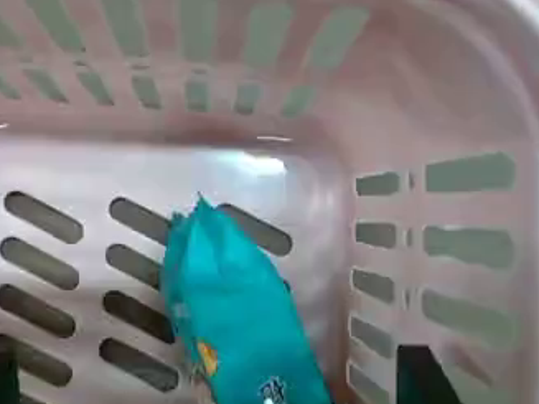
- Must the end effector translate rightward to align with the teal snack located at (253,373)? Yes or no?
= Yes.
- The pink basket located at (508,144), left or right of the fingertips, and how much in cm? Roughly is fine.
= 6 right
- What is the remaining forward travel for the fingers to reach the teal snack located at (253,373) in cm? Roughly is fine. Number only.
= 5
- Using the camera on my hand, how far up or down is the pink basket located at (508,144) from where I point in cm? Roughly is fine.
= 6 up
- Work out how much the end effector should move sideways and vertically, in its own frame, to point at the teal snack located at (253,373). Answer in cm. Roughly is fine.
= 1 right, 3 down
